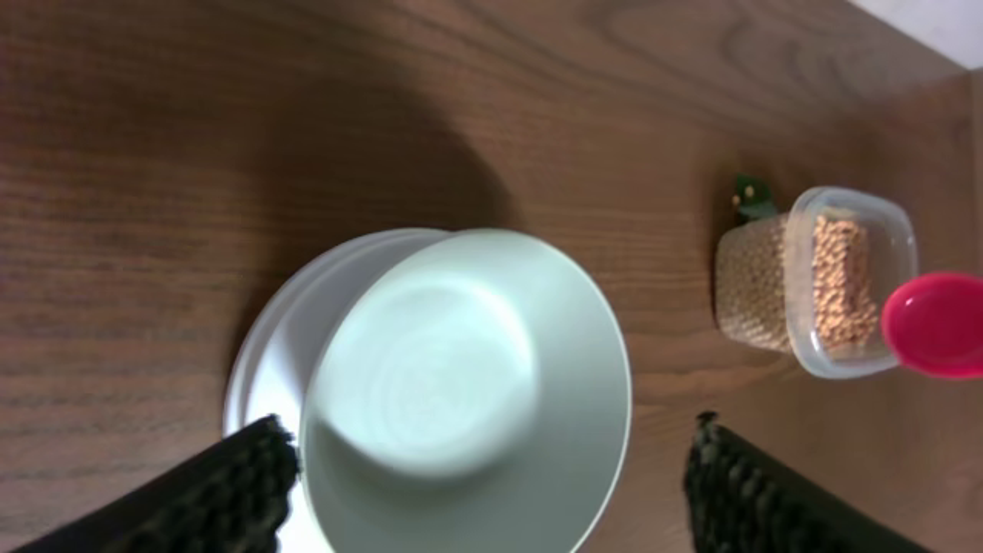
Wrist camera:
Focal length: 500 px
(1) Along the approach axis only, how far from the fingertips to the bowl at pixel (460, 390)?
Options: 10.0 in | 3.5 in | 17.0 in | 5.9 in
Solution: 3.5 in
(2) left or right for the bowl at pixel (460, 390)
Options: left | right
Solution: left
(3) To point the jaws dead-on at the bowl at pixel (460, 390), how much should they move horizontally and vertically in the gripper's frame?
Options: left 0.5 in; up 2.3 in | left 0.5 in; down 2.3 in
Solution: left 0.5 in; down 2.3 in
